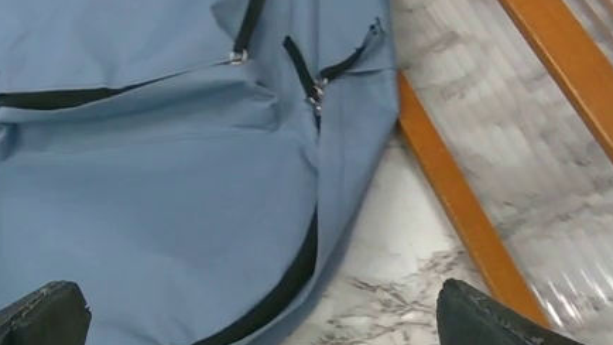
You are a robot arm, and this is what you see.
Q: which way to nudge the arm for the bag at (x=154, y=116), left or right
A: left
Q: How much distance separates the camera from the bag at (x=154, y=116)? No need to be exact.
A: 44 cm
